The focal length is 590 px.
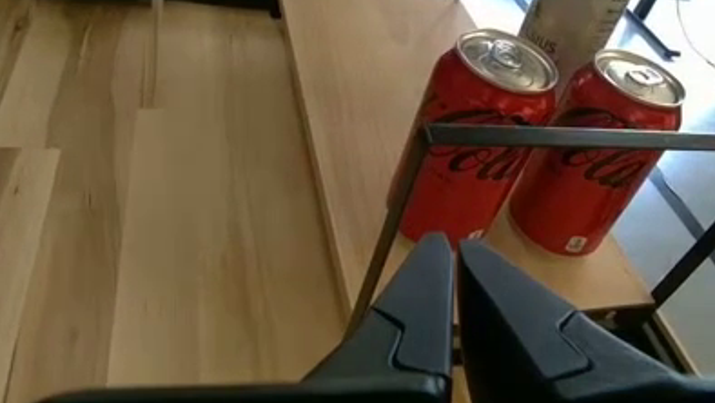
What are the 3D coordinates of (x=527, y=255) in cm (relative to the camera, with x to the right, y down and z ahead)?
(10.6, 3.3, 36.3)

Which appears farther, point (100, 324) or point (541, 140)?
point (100, 324)

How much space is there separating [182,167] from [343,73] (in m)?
0.144

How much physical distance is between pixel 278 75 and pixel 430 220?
254 mm

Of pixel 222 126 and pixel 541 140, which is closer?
pixel 541 140

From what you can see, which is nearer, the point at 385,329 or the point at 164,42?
the point at 385,329

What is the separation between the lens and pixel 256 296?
36.3 centimetres

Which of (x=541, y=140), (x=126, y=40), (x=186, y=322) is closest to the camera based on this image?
(x=541, y=140)

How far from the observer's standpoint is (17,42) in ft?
1.595

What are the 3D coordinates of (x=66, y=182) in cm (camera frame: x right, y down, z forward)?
(-18.6, -1.3, 39.5)

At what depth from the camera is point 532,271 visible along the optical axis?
35.4 cm

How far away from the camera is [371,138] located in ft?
1.371

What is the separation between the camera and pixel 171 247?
37.6 cm

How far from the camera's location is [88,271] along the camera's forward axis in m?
0.353

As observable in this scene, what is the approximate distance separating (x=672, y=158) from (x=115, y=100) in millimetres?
2224

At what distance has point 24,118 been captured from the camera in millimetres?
428

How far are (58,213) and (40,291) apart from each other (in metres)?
0.058

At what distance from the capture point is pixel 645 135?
0.239 metres

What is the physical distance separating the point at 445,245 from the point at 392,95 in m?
0.377

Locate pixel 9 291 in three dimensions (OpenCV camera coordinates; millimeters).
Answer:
(-185, 47, 335)

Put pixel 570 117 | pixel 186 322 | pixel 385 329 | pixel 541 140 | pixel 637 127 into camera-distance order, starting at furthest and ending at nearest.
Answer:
pixel 186 322, pixel 570 117, pixel 637 127, pixel 541 140, pixel 385 329

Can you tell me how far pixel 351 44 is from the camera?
19.87 inches

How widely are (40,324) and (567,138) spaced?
280 millimetres
